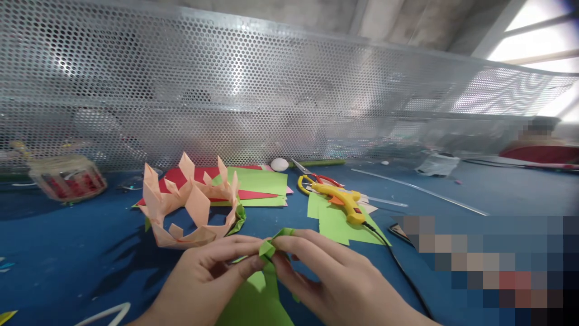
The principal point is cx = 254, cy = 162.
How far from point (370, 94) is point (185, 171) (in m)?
0.689

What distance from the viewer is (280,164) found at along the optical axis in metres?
0.479

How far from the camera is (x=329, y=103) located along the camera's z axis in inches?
20.96

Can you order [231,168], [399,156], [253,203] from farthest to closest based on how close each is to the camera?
[399,156], [231,168], [253,203]

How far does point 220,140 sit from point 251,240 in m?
0.473

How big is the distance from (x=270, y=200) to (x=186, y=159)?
0.208 m

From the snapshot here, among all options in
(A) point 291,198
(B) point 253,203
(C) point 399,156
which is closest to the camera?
(B) point 253,203

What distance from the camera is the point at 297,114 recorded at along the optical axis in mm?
542

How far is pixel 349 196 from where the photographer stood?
311mm

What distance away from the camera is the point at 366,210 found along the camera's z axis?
0.303 meters

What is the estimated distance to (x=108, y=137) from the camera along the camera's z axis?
1.644 ft

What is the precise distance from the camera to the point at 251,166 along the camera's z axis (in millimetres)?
517

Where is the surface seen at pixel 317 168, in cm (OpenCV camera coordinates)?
(23.3, 3.2, 53.5)

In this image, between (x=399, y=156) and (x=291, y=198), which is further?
(x=399, y=156)

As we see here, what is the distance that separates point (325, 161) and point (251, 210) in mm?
408

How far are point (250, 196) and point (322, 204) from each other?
0.528 ft

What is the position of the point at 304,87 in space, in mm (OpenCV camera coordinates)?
(172, -344, 500)

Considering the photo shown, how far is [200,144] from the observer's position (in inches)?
21.96

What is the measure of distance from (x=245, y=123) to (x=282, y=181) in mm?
314

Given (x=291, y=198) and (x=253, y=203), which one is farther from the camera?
(x=291, y=198)

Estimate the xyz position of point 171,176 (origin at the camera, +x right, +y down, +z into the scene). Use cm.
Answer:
(-25.1, 5.5, 43.5)

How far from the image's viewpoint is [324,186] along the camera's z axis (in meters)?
0.341
